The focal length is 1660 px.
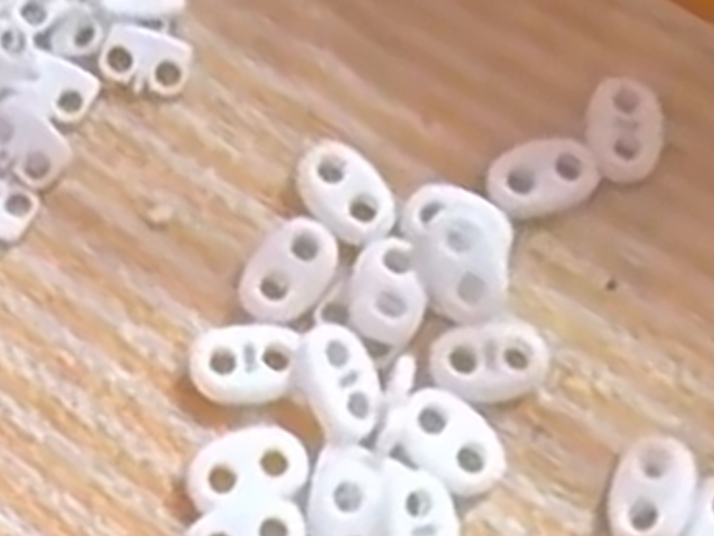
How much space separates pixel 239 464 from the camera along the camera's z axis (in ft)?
1.006

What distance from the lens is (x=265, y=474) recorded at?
307mm

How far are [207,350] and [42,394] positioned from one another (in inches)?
1.29

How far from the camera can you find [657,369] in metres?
0.325

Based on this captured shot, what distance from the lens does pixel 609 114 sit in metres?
0.336

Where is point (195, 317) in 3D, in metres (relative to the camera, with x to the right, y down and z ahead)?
(-0.031, 0.010, 0.320)

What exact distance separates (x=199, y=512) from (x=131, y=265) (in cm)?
5.1

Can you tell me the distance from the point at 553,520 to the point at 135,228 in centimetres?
9.8

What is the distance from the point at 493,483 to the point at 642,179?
0.070 meters

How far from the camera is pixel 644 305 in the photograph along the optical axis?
328mm

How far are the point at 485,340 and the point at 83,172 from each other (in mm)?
86

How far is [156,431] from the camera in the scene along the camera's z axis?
313mm

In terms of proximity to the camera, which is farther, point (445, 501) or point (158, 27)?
point (158, 27)

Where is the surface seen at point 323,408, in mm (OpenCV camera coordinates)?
(-6, 26, 309)

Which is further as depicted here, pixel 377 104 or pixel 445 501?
pixel 377 104

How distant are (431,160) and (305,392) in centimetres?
5.8

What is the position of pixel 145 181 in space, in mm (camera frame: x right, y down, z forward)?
(-42, -17, 330)

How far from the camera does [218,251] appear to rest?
12.78 inches

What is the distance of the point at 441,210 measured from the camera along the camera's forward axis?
0.323 m

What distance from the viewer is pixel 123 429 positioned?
1.025 ft
